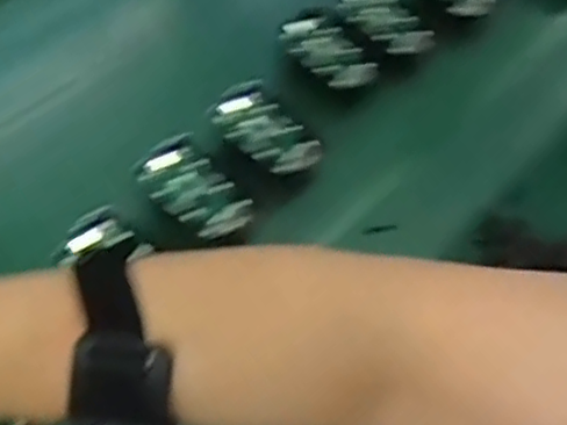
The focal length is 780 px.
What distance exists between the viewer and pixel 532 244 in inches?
19.64

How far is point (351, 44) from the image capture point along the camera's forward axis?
56.1cm

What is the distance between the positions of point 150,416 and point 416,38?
383mm

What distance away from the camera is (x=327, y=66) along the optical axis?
21.38 inches

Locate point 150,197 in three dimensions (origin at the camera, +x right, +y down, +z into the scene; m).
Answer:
(-0.080, -0.009, 0.466)

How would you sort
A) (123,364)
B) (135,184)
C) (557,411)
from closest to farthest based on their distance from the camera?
(557,411) → (123,364) → (135,184)

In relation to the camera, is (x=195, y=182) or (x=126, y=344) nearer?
(x=126, y=344)

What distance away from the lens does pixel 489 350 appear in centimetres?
26.0

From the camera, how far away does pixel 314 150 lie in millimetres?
517

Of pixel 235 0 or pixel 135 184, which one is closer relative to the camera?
pixel 135 184

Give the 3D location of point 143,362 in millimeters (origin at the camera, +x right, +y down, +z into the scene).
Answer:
(-50, 53, 275)

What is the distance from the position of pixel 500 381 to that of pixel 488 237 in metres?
0.265

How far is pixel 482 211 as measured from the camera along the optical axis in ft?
1.676

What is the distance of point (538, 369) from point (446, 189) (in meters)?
0.663

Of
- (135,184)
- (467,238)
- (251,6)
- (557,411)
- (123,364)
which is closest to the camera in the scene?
(557,411)

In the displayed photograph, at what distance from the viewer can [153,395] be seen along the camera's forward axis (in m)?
0.277

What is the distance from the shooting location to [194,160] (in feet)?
1.581

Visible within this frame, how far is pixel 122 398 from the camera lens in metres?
0.277

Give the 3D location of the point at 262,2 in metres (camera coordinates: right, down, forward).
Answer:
(-0.049, -0.479, 1.775)

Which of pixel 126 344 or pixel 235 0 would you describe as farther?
pixel 235 0

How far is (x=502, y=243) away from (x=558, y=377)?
0.874ft

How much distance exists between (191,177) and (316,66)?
0.434 feet

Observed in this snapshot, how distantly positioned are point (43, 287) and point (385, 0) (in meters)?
0.387
